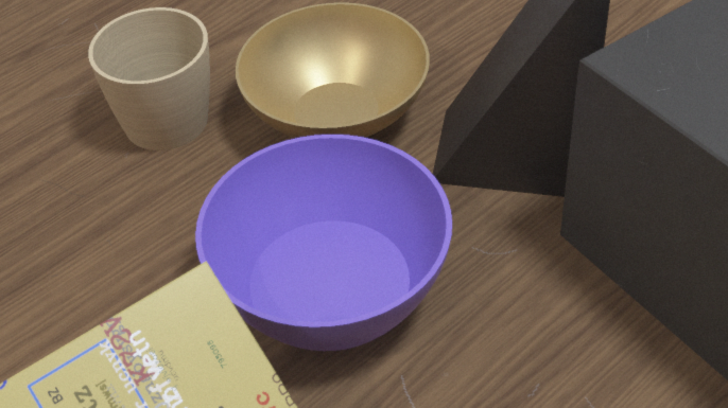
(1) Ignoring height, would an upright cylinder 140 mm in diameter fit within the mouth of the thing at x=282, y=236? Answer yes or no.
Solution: no
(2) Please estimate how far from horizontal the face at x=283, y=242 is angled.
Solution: 1 deg
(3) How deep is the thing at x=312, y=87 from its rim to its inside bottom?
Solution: 28 mm
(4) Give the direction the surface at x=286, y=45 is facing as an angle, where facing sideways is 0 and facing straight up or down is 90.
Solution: 34 deg
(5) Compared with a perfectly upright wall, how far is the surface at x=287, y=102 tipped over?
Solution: 52 deg
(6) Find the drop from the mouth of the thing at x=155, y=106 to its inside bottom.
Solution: 43 mm
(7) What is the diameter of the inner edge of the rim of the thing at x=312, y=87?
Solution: 81 mm
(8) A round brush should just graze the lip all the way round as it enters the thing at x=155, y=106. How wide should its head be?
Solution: 48 mm
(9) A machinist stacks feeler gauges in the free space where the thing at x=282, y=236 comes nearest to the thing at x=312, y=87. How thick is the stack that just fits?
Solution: 12 mm
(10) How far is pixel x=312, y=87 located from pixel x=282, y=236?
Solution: 92 mm
